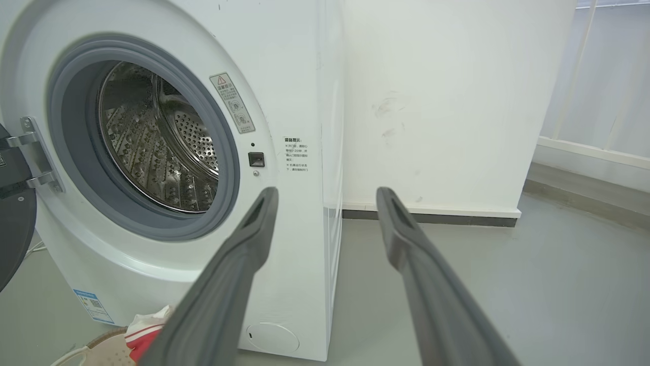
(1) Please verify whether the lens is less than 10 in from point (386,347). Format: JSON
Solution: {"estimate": false}
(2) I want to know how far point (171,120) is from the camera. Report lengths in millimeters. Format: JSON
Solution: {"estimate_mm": 795}
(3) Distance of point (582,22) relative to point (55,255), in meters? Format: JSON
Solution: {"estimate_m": 1.989}
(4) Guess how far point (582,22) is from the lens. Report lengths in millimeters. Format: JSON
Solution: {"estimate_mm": 1035}
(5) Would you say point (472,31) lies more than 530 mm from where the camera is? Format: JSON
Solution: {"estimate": true}
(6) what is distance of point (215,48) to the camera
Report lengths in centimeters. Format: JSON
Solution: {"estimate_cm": 31.0}
